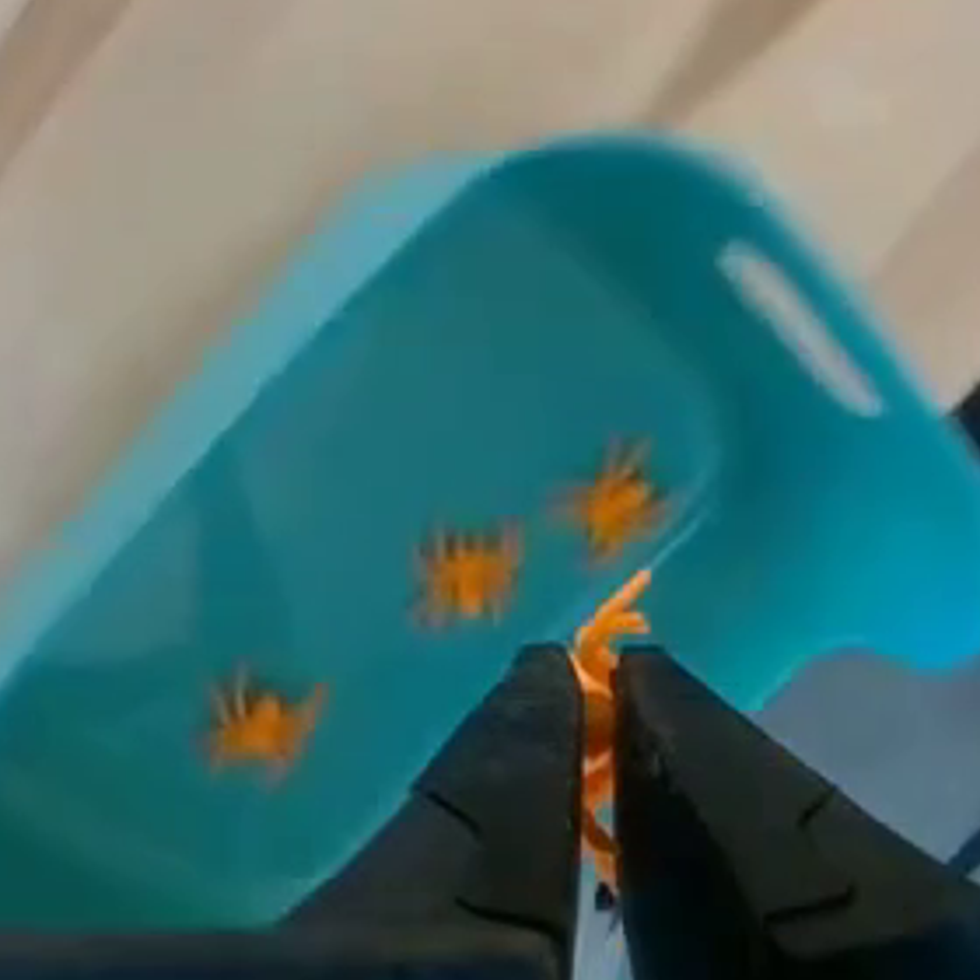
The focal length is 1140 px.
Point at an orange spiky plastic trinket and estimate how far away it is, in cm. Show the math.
Position in the image: (470, 565)
Edge pixels: (422, 581), (516, 571)
Span in the image = sqrt((516 - 422)^2 + (581 - 571)^2) = 95 px
Actual span ≈ 2.3 cm
Depth = focal length * actual span / span in the image = 1140 * 2.3 / 95 = 27.6 cm
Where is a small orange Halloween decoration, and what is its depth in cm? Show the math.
Position in the image: (260, 726)
Edge pixels: (216, 716), (305, 735)
Span in the image = sqrt((305 - 216)^2 + (735 - 716)^2) = 91 px
Actual span ≈ 2.1 cm
Depth = focal length * actual span / span in the image = 1140 * 2.1 / 91 = 26.3 cm
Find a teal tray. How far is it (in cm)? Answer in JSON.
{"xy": [558, 302], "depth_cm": 24.6}
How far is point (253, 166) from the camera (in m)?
0.217
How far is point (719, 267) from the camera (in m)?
0.210
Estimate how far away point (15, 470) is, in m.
0.226
